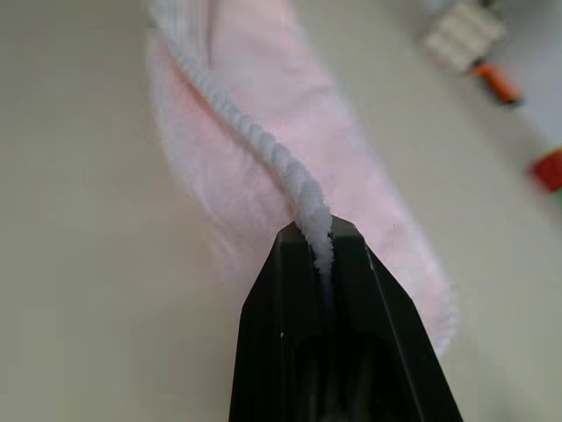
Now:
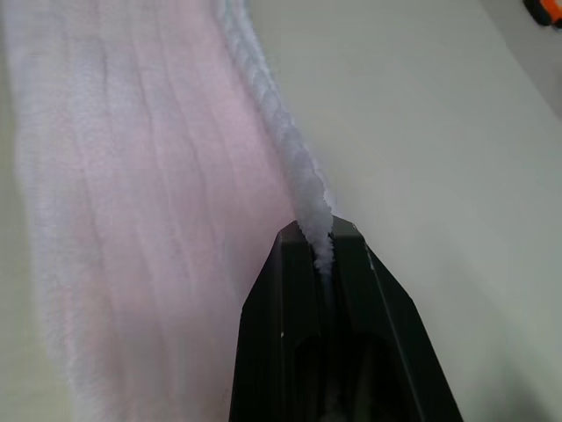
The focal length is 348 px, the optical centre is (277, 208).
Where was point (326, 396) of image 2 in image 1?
on the gripper
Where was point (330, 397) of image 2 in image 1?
on the gripper
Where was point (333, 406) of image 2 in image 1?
on the gripper
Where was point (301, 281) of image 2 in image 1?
on the gripper
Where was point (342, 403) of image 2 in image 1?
on the gripper
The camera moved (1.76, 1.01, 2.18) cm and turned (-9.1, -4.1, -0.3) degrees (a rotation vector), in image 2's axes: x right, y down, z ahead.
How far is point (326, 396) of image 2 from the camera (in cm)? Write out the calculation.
Same point in image 1: it moves with the camera, so can't triangulate
Depth ≈ 6.4 cm
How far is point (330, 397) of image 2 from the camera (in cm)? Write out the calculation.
Same point in image 1: it moves with the camera, so can't triangulate
Depth ≈ 6.5 cm
